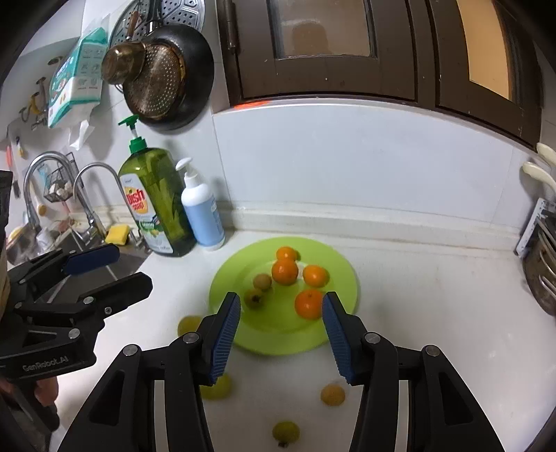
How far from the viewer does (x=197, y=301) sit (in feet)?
1.06

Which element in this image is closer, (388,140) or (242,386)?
(242,386)

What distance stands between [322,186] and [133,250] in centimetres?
50.2

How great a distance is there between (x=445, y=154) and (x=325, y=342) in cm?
35.7

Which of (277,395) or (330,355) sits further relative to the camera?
(330,355)

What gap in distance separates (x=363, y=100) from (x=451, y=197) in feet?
0.79

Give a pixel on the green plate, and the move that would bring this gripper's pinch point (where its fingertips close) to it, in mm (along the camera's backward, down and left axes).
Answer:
(342, 278), offset (-181, 22, -92)

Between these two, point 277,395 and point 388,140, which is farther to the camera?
point 388,140

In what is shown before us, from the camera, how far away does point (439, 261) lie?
0.33 meters

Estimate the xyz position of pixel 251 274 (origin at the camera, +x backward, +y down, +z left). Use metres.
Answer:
(-0.350, 0.058, 0.049)

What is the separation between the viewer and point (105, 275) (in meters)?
0.42

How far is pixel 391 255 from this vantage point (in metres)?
0.36

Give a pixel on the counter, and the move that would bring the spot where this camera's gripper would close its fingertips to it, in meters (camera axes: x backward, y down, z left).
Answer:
(417, 313), offset (-0.130, 0.073, -0.201)

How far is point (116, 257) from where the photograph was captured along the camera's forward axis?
0.504ft

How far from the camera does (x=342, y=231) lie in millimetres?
405

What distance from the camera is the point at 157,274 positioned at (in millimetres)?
378

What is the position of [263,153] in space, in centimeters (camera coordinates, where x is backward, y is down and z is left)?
(-35.9, -15.2, 3.1)

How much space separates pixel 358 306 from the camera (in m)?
0.29

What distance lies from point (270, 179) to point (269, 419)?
0.38 m
